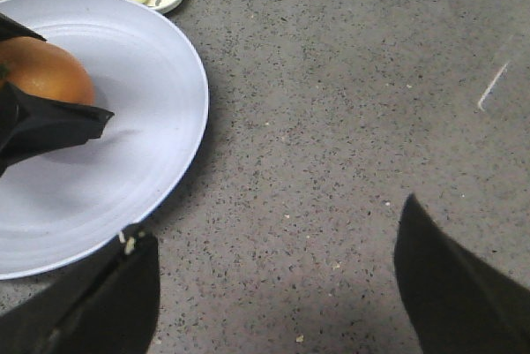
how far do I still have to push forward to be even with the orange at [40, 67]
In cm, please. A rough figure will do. 16 cm.
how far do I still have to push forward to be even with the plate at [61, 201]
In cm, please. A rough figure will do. 15 cm.
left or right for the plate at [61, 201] Left.
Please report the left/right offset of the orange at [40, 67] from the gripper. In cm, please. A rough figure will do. Left: 14 cm.
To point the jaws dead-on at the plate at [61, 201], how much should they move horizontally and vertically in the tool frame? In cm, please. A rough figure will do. Left: 14 cm; down: 7 cm.
